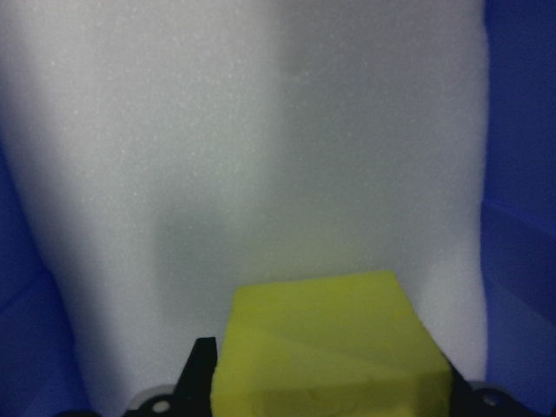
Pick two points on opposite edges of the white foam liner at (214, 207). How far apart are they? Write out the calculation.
True span ≈ 17.4 cm
Endpoints: (25, 207), (479, 207)
Span in the image = 479 - 25 = 454 px
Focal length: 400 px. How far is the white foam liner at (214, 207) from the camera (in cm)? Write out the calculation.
Depth = focal length × true span / span in the image = 400 × 17.4 / 454 = 15.3 cm
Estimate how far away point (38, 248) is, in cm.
15.4
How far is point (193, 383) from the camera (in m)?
0.12
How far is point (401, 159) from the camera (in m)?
0.15
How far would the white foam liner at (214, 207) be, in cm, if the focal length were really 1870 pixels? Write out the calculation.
Depth = focal length × true span / span in the image = 1870 × 17.4 / 454 = 71.7 cm
